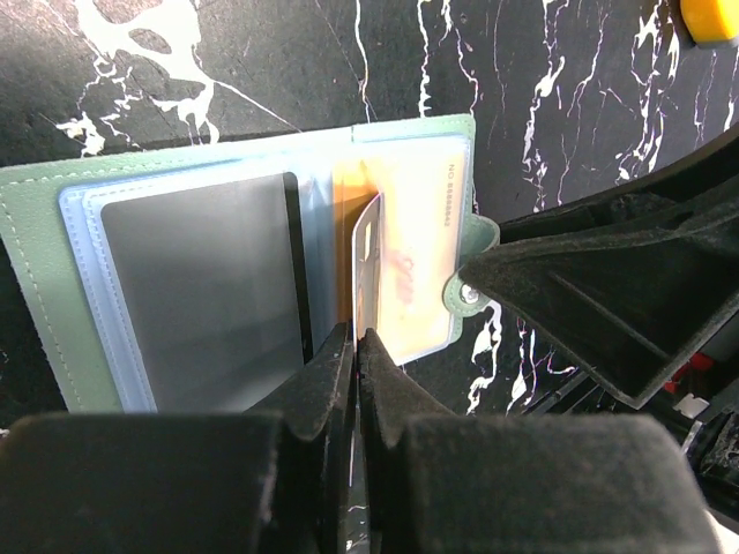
At what distance from the camera does the spot at (215, 199) appear?
1. 8.8 inches
2. 15.0 inches
3. 5.2 inches

3.

Next, the distance between the spot at (215, 199) and the spot at (552, 59).
1. 23.7 inches
2. 6.4 inches
3. 3.3 inches
4. 12.3 inches

2.

Which of these is closer to the viewer: the spot at (265, 136) or the spot at (494, 315)?
1. the spot at (265, 136)
2. the spot at (494, 315)

1.

The spot at (552, 59) — depth?
1. 11.6 inches
2. 7.8 inches
3. 5.3 inches

2.

How much extra distance from the camera does the spot at (562, 324) have compared with the spot at (268, 189)?
1. 0.9 inches
2. 1.7 inches

1.

